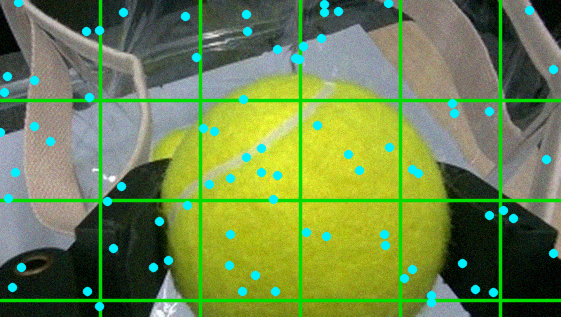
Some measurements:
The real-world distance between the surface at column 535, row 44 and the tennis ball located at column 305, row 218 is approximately 6.2 inches.
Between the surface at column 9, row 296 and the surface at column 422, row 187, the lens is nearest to the surface at column 9, row 296.
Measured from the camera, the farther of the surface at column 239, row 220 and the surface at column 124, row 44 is the surface at column 124, row 44.
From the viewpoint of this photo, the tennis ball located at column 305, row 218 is 2.6 inches away.
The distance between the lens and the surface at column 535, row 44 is 6.6 inches.
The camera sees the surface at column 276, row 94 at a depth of 3.0 inches.
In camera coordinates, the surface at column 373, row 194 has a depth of 2.7 inches.
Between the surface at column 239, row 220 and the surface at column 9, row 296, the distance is 1.5 inches.
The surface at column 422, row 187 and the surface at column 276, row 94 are 1.3 inches apart.
